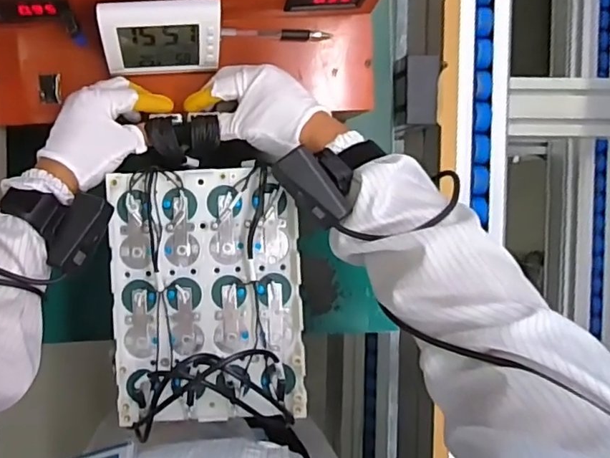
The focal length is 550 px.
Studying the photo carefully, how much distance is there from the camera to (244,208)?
1.675ft

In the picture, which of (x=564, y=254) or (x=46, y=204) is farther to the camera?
(x=564, y=254)

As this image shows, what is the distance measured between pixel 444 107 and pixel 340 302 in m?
0.26

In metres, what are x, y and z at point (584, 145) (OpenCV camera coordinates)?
(0.498, -0.156, 1.131)

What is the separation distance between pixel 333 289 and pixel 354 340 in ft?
1.27

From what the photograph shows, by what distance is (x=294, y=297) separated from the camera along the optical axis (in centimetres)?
52.2

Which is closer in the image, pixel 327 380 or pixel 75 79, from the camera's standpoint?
pixel 75 79

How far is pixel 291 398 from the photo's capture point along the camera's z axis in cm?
52.8

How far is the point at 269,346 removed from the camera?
0.52 m

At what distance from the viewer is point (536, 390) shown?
358 mm

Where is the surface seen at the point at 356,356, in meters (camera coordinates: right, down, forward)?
(0.085, 0.232, 1.050)

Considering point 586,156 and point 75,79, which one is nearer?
point 75,79

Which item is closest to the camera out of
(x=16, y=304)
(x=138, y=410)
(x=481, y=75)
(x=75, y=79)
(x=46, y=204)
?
(x=16, y=304)

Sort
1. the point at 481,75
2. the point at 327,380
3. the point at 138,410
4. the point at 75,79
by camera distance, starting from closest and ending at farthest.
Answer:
the point at 138,410 < the point at 75,79 < the point at 481,75 < the point at 327,380

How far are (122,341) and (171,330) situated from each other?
0.05m

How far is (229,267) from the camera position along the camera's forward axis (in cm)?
51.4

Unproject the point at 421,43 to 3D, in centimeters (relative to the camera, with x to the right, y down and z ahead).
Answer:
(13.7, -23.0, 70.9)

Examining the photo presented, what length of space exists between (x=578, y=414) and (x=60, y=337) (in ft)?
1.67

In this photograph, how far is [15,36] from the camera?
1.710ft

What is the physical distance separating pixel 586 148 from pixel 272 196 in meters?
0.82

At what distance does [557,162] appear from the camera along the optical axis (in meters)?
1.20

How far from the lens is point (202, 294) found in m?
0.51

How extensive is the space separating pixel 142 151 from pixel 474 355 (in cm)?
32.3
